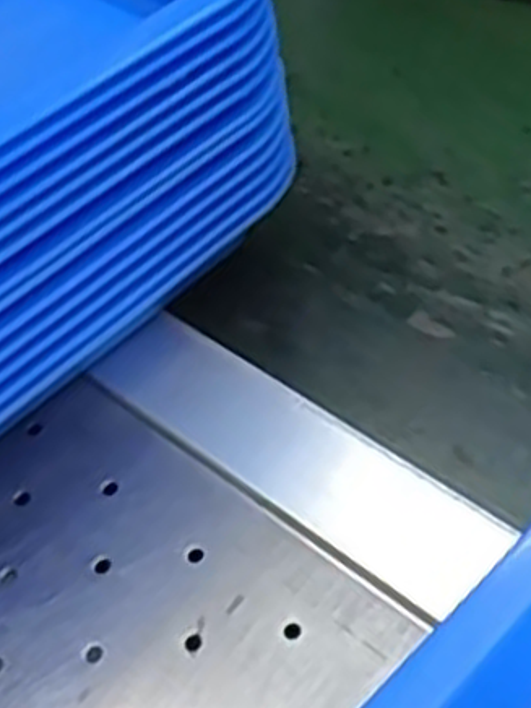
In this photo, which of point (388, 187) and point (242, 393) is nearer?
point (242, 393)

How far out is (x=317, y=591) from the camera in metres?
0.329

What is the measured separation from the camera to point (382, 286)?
41.8 centimetres

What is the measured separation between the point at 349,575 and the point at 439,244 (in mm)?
152

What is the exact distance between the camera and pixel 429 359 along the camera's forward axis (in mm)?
392

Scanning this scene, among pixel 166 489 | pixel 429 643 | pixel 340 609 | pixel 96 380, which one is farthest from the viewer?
pixel 96 380

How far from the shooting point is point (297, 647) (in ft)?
1.052

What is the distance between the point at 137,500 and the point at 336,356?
8.6 centimetres

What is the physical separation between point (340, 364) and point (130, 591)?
0.107m

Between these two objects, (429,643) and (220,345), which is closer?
(429,643)

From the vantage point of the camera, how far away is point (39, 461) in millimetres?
374

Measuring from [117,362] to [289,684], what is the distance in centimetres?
13.8

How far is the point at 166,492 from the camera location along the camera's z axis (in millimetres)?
360

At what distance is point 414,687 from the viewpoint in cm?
26.9

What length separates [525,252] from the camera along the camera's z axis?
0.421 m

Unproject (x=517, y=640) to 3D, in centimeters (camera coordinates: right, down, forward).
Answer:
(6.2, 7.0, 28.0)

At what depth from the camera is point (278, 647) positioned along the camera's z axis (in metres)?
0.321

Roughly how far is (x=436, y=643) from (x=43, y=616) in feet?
0.400

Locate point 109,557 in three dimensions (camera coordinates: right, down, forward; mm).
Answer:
(-46, 60, 347)

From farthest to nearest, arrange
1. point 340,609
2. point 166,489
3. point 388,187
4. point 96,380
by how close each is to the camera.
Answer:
point 388,187 > point 96,380 > point 166,489 > point 340,609

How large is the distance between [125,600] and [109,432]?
0.210 feet

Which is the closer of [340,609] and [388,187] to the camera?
[340,609]

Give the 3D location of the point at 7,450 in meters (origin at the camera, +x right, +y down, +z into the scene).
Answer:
(-0.084, 0.031, 0.380)
